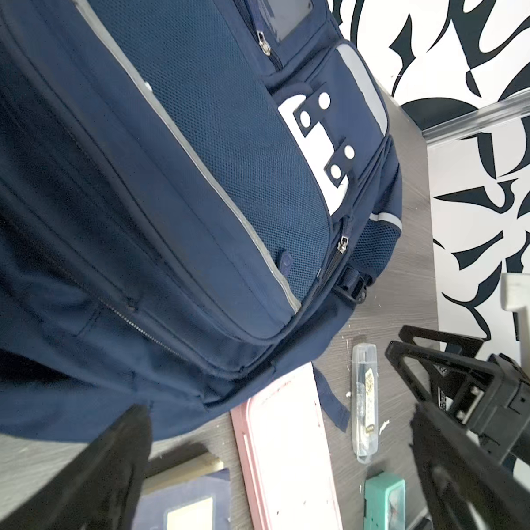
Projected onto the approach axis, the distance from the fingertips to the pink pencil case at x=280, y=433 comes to ten centimetres.
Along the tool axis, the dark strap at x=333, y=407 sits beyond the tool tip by eighteen centimetres.
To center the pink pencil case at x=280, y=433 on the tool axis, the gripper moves one centimetre to the right and sixteen centimetres down.
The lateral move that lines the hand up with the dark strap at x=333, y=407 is seven centimetres to the right.
